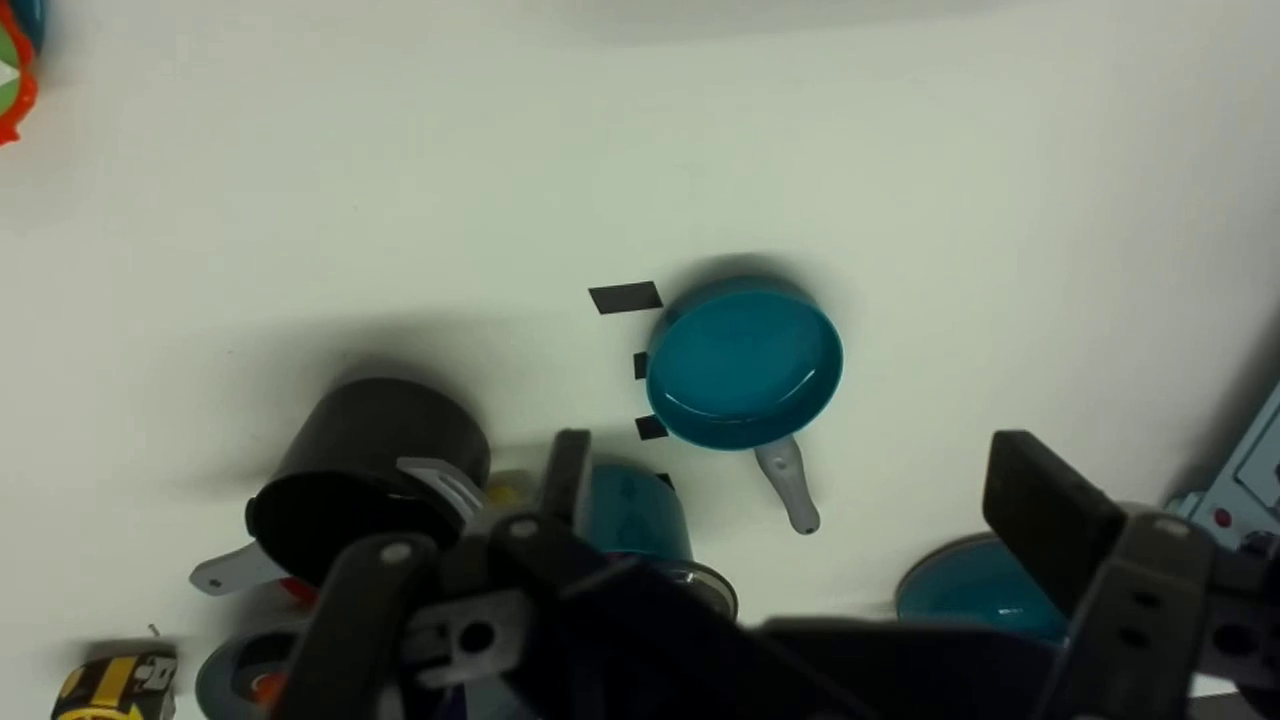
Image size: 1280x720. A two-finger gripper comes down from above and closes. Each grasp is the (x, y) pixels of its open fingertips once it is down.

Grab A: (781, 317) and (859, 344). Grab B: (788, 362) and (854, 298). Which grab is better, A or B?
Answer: B

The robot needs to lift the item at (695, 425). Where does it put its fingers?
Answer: [[724, 454], [760, 389]]

